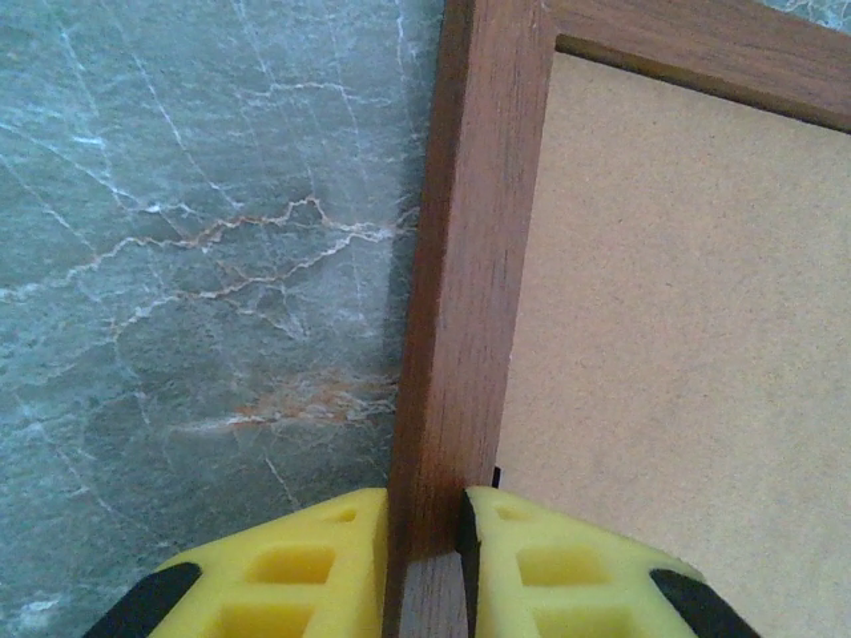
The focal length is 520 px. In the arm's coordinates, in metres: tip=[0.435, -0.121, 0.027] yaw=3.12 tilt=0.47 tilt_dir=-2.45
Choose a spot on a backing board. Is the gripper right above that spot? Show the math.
Backing board: at (678, 372)
Going straight down, the gripper lands at: (424, 511)
Offset right in the image: about 0.065 m
Offset up in the image: about 0.017 m
Image right, in the arm's axes = (cos(yaw), sin(yaw)) = (cos(3.12), sin(3.12)) = (-1.000, 0.022)
Image up, in the arm's axes = (-sin(yaw), cos(yaw)) = (-0.022, -1.000)
Move = offset right * image right + offset up * image up = 0.065 * (-1.000, 0.022) + 0.017 * (-0.022, -1.000) = (-0.065, -0.016) m
Target = tip + move = (0.435, -0.121) + (-0.065, -0.016) = (0.370, -0.137) m
Distance to move = sqrt((-0.065)^2 + (-0.016)^2) = 0.067 m
Lined up (within 0.02 m)? 0.067 >= 0.02, so no
